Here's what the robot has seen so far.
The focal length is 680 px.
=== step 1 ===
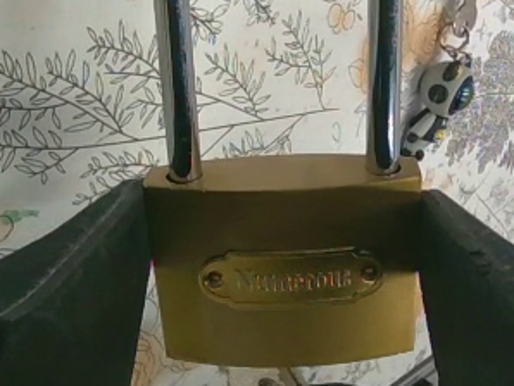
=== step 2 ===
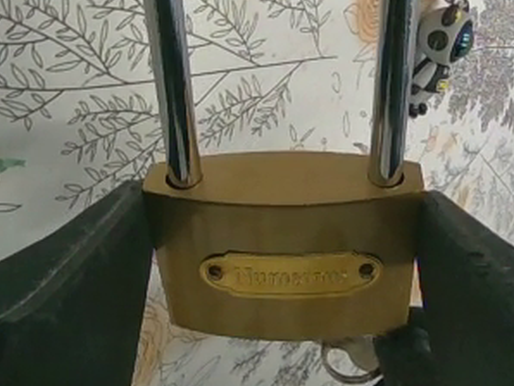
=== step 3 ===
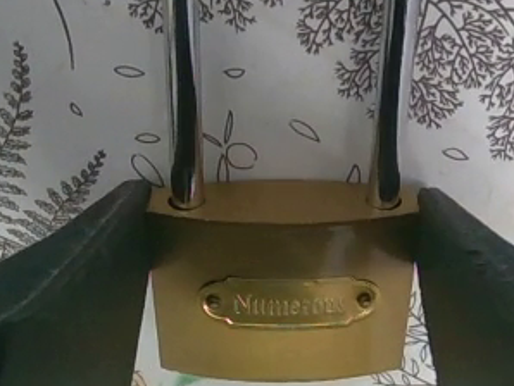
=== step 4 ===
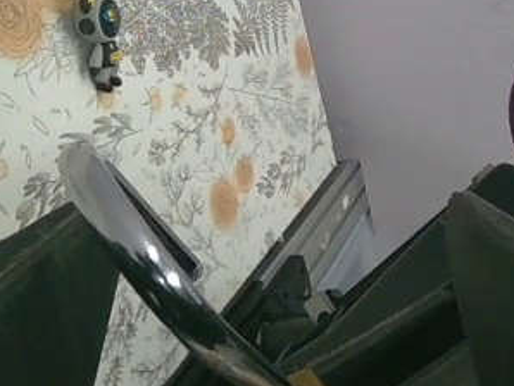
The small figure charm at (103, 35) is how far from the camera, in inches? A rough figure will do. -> roughly 14 in
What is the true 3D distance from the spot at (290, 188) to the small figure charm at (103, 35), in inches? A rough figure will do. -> roughly 11 in
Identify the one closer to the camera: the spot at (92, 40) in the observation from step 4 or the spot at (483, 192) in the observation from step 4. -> the spot at (483, 192) in the observation from step 4
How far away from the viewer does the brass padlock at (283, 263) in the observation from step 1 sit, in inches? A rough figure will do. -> roughly 6 in
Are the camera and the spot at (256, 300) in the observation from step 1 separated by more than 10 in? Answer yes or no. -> no
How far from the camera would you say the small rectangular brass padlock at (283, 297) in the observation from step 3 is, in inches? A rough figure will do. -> roughly 6 in
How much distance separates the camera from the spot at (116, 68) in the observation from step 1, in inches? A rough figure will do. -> roughly 7 in
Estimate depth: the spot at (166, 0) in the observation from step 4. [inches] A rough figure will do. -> roughly 18 in
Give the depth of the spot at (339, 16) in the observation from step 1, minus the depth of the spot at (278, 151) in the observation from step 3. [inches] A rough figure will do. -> 4 in
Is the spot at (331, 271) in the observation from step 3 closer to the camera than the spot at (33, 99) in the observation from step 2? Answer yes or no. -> yes
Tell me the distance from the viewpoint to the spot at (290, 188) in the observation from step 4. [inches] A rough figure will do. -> roughly 24 in
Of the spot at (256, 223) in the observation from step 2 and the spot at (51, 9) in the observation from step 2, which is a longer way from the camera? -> the spot at (51, 9) in the observation from step 2
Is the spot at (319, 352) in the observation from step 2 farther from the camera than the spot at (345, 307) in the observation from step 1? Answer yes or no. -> yes
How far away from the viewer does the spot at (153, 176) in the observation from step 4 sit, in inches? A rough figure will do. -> roughly 17 in
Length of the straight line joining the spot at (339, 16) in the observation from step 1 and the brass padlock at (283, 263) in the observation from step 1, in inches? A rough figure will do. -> roughly 5 in
